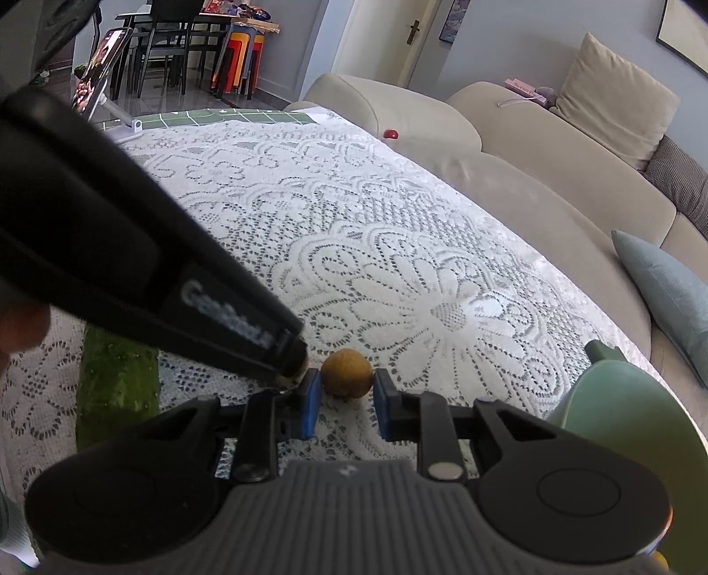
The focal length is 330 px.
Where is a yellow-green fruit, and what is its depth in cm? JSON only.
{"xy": [348, 374], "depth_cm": 14.0}
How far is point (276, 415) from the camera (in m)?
0.089
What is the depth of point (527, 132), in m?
0.971
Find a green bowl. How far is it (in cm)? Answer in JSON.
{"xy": [615, 406], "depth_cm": 13.8}
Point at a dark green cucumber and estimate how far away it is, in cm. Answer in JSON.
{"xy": [119, 382], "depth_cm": 10.2}
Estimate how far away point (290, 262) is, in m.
0.241
